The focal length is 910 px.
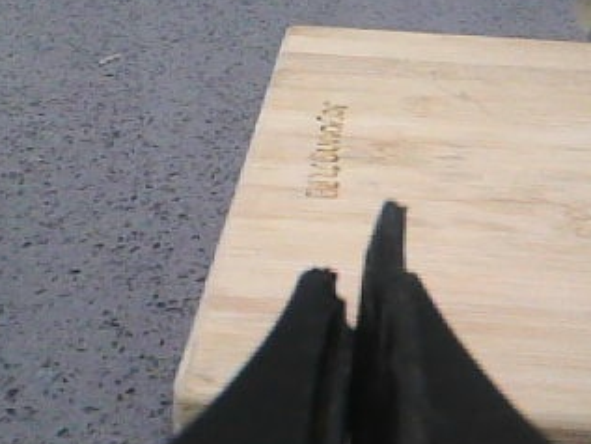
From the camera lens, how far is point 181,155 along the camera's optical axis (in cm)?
33.2

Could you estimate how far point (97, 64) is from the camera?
40.7 cm

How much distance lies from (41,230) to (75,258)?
0.065 feet

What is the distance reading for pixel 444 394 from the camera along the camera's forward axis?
0.290 ft

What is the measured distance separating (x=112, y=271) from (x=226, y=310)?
0.06 m

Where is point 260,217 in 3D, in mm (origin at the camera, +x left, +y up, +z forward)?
(10, 1, 265)

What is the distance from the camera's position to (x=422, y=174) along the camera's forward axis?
290mm

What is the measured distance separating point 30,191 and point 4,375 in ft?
0.30

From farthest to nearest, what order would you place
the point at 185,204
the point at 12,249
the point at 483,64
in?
the point at 483,64
the point at 185,204
the point at 12,249

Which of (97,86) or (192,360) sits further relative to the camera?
(97,86)

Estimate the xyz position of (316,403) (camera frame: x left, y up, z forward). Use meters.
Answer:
(-0.002, -0.017, 0.090)

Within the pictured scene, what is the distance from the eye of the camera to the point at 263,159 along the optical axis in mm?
296

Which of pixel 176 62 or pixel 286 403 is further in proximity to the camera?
pixel 176 62

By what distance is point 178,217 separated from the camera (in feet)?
0.97

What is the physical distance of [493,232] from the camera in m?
0.26

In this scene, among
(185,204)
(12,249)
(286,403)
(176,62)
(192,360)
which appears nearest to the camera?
(286,403)

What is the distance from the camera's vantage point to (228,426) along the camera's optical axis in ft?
0.27

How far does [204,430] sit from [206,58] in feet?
1.14

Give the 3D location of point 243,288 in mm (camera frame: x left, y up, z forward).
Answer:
(13, -17, 236)

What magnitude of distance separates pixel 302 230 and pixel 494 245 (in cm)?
5.4

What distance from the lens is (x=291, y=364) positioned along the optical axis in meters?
0.10

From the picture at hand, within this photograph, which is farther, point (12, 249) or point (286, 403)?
point (12, 249)

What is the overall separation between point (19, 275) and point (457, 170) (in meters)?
0.14
